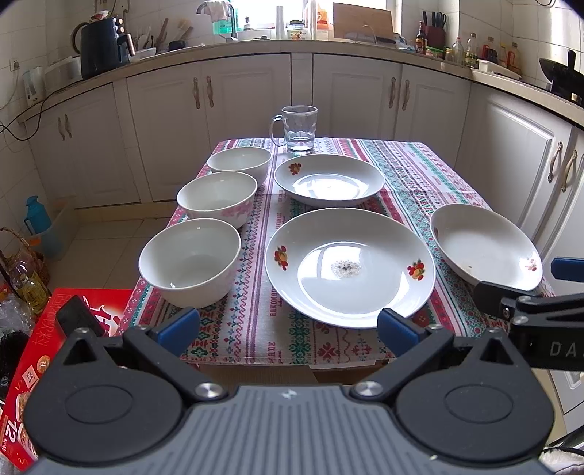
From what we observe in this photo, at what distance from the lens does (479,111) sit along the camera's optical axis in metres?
0.88

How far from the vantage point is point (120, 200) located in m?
1.30

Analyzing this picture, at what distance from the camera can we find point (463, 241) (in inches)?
13.04

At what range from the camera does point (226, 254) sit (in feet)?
0.94

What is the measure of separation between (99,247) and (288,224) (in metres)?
1.34

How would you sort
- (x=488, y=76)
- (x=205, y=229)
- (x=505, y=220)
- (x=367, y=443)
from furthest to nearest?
(x=488, y=76)
(x=505, y=220)
(x=205, y=229)
(x=367, y=443)

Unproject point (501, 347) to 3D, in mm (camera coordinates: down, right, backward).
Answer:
(33, 70, -65)

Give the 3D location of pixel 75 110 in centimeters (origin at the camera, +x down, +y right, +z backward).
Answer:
(-69.4, -109.7, -92.5)

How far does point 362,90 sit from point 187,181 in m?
0.92

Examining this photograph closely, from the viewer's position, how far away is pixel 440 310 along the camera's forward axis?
25.1cm

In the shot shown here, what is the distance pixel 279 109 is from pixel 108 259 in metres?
1.07

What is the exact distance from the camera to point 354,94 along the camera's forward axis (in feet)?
3.27

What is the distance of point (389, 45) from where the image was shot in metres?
1.13

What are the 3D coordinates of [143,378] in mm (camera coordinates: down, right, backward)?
(35, -39, -59)

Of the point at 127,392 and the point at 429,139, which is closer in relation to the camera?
the point at 127,392

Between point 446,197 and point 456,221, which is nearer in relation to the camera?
point 456,221

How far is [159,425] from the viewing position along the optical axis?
4.4 cm

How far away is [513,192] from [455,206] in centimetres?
73.8

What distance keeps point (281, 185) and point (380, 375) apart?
1.164 feet

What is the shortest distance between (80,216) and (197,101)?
1065 mm

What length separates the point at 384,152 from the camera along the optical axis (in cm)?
59.9

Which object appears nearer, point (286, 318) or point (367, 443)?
point (367, 443)

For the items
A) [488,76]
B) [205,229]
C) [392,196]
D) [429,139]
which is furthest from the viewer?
[429,139]
